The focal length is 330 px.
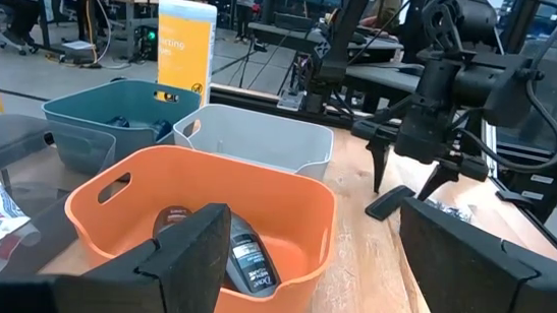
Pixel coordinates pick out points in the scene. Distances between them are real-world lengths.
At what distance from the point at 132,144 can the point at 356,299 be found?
0.294m

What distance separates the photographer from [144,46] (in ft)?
13.316

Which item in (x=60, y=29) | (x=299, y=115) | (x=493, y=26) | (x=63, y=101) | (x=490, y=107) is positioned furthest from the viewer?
(x=60, y=29)

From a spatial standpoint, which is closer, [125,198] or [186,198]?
[125,198]

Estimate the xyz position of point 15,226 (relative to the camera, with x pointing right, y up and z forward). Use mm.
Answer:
(-234, -62, 295)

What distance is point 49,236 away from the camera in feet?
0.937

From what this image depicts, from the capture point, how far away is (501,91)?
0.322m

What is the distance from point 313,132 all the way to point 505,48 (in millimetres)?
469

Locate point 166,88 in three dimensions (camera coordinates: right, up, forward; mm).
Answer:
(-190, 115, 562)

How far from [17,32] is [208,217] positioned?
15.242 feet

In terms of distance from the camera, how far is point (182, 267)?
0.068 meters

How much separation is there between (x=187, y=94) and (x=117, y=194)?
0.933 feet

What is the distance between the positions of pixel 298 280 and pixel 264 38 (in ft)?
4.015

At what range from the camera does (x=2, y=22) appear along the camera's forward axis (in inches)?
138.59

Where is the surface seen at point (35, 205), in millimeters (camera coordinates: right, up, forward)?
(-259, -53, 353)

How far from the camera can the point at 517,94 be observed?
33.0cm

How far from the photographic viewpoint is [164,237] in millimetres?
76

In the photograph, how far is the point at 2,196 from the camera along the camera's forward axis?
1.042 ft

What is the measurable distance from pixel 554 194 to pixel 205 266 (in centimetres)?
92.6

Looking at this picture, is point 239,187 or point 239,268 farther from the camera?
point 239,187

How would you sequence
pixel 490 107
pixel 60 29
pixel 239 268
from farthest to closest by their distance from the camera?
pixel 60 29
pixel 490 107
pixel 239 268

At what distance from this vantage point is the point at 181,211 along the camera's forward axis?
0.339 metres
